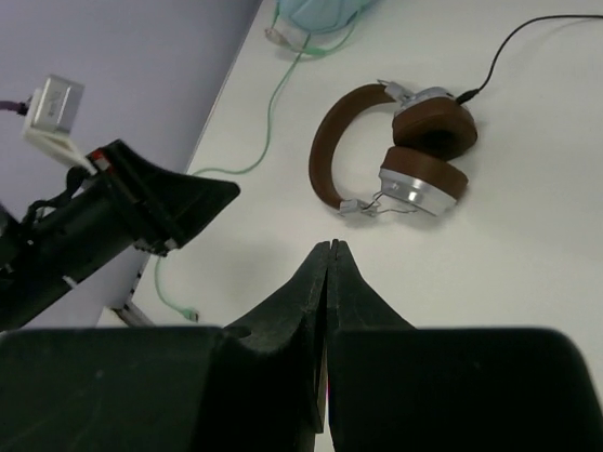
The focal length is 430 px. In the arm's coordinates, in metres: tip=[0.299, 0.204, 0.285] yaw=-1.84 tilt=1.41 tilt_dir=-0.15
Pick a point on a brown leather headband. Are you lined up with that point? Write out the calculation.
Brown leather headband: pixel (368, 95)
Spot straight below the gripper: (537, 345)
Error right in the image ≈ -0.120 m
Error up in the image ≈ 0.285 m
Image right, in the arm's axes = (cos(yaw), sin(yaw)) = (cos(-1.84), sin(-1.84)) = (-0.266, -0.964)
Image up, in the arm's axes = (-sin(yaw), cos(yaw)) = (0.964, -0.266)
Move = error right × image right + error up × image up = -0.120 × (-0.266, -0.964) + 0.285 × (0.964, -0.266) = (0.307, 0.040) m
New position = tip + move = (0.299, 0.204) + (0.307, 0.040) = (0.606, 0.244) m
Distance to move = √(0.307² + 0.040²) = 0.310 m
Lined up (within 0.02 m)? 0.310 ≥ 0.02, so no
